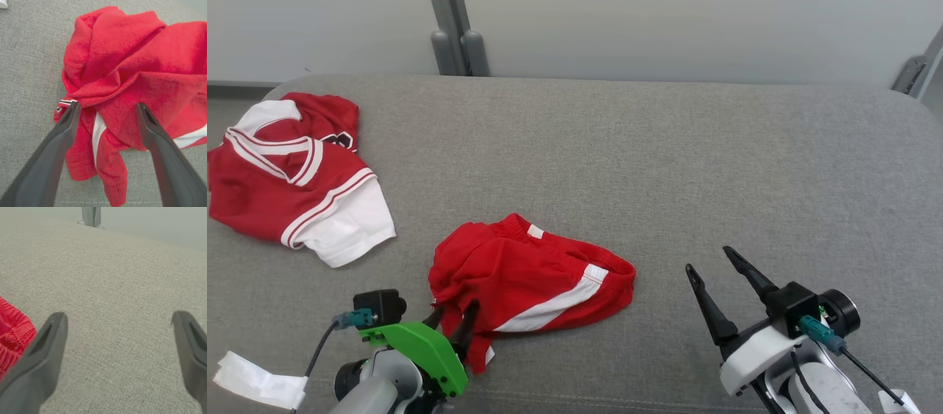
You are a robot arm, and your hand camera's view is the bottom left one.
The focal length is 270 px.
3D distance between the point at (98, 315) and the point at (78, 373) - 6.8 cm
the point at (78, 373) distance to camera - 21.3 cm
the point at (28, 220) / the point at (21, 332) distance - 33.9 cm
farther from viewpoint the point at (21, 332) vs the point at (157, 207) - The point at (157, 207)
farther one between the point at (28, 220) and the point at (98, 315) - The point at (28, 220)
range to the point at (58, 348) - 9.1 cm
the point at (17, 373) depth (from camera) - 7.7 cm
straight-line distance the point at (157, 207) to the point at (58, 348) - 69.4 cm
